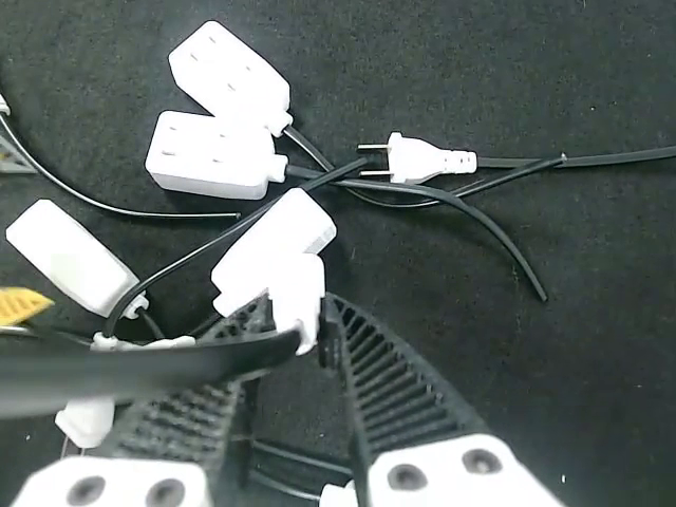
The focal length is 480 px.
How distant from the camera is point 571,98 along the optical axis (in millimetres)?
223

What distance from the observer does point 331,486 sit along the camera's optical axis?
0.177 meters

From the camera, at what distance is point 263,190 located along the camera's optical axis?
0.201 m

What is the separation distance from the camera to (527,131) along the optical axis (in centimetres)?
21.8

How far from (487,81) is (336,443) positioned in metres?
0.173

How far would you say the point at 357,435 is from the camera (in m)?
0.087

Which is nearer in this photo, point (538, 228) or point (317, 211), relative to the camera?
point (317, 211)

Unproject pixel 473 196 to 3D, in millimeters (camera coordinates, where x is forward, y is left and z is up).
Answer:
(211, -62, 22)

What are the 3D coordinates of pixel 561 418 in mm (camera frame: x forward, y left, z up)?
(186, -88, -66)

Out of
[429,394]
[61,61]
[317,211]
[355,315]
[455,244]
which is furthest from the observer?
[61,61]

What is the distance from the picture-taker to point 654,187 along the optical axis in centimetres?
21.0

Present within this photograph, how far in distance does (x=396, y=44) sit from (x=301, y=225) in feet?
0.367

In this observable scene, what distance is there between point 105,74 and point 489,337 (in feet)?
0.697

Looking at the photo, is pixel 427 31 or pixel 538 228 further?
pixel 427 31

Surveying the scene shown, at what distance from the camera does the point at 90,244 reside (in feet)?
0.593

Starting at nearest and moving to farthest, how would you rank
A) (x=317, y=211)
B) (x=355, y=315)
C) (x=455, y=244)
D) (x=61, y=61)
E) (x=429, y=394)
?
(x=429, y=394), (x=355, y=315), (x=317, y=211), (x=455, y=244), (x=61, y=61)

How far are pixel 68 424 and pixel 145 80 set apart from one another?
0.506ft

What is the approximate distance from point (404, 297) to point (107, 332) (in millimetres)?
115

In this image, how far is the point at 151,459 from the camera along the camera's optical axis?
77mm

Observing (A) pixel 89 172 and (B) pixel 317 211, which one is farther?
(A) pixel 89 172

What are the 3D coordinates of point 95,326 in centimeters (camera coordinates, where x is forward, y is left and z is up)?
(19.8, 9.7, -3.3)

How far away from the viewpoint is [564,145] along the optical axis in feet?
0.710

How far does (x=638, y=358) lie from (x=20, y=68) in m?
0.306
